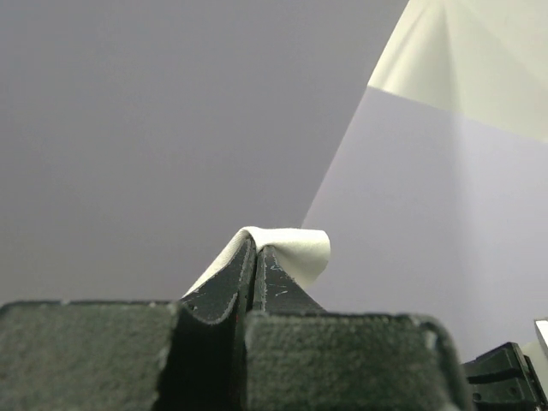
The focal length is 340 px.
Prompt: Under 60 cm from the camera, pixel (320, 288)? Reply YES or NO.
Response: NO.

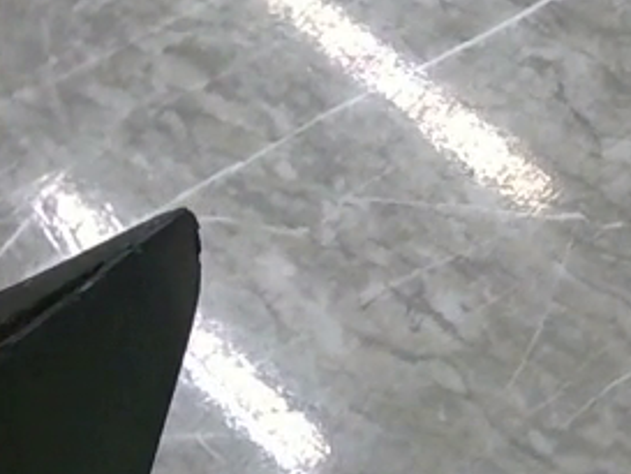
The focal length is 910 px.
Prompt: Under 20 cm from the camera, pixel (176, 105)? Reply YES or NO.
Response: NO.

